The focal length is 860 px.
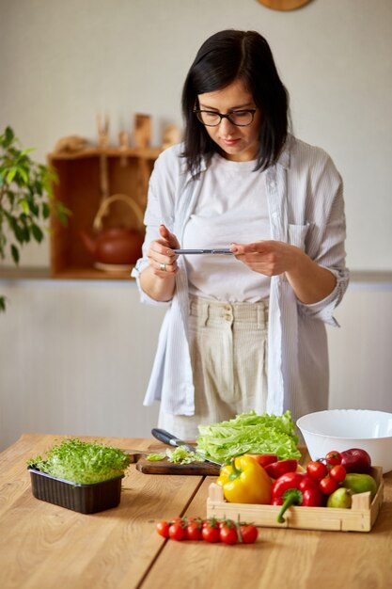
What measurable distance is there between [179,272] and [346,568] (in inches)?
46.5

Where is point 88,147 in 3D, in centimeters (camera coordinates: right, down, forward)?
(-53, -73, 429)

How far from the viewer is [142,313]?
3.98 metres

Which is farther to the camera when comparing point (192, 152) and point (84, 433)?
point (84, 433)

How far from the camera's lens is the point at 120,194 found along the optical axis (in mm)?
4371

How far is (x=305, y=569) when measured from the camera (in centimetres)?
155

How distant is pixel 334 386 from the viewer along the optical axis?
3.91 metres

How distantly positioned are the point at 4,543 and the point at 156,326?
232 cm

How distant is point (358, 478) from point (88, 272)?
2.62 metres

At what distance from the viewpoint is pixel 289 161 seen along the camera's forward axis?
2.54m

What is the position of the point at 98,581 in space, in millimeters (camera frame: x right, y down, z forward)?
(-172, 505, 1517)

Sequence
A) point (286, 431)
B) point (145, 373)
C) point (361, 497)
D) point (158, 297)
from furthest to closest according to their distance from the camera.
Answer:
point (145, 373), point (158, 297), point (286, 431), point (361, 497)

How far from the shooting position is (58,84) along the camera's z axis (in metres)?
4.30

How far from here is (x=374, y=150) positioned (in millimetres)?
4078

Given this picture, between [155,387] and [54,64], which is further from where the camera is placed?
[54,64]

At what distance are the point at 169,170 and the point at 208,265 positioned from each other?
0.32 meters

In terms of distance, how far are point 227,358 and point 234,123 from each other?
2.21 ft

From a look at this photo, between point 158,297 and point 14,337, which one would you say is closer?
point 158,297

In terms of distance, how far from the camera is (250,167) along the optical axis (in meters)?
2.56

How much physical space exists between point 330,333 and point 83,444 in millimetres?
2159

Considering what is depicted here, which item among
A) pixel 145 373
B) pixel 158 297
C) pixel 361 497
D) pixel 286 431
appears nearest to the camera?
pixel 361 497

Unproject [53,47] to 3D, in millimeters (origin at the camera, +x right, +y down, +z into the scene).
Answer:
(-710, -1227, 4285)

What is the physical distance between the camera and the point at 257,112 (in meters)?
2.43
